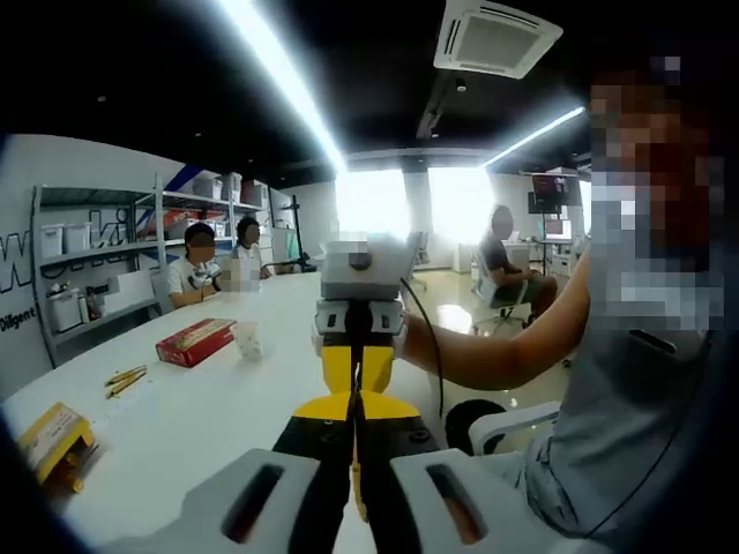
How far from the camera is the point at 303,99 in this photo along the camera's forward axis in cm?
216.0

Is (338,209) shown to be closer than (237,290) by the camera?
No

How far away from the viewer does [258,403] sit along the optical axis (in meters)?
0.356

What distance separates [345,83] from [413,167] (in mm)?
2898

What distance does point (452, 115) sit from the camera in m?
2.984

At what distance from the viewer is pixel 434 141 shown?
13.209 feet

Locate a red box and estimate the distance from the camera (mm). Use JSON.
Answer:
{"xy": [195, 341], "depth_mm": 516}

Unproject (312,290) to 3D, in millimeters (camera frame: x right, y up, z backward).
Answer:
(-286, -53, -1320)

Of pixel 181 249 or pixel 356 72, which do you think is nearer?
pixel 356 72

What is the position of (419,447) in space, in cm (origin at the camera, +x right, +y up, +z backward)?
(1.8, -5.5, -6.5)

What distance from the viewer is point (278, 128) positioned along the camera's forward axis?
9.880ft

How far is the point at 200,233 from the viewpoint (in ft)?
4.206

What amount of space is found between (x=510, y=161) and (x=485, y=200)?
1.211 m

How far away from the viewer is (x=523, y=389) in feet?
4.302

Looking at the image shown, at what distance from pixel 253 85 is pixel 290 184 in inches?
126.01

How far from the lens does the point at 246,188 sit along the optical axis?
402.8 centimetres

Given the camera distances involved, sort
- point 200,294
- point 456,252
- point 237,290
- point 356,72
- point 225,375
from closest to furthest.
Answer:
point 225,375 → point 200,294 → point 237,290 → point 356,72 → point 456,252

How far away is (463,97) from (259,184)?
13.100 ft
